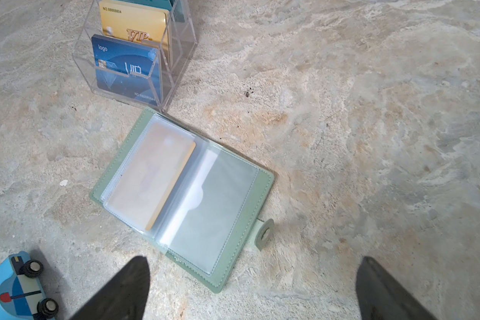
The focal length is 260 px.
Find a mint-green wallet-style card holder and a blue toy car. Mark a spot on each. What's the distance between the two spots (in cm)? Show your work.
Mint-green wallet-style card holder: pixel (203, 225), depth ~ 23.2 cm
Blue toy car: pixel (20, 311), depth ~ 20.8 cm
Gap in the image plane ~ 15.6 cm
Depth gap = 23.2 - 20.8 = 2.4 cm
Distance = sqrt(gap in the image plane**2 + depth gap**2) = sqrt(15.6**2 + 2.4**2) = 15.8 cm
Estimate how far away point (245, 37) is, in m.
0.31
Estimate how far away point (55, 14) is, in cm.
37.9
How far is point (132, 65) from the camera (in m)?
0.27
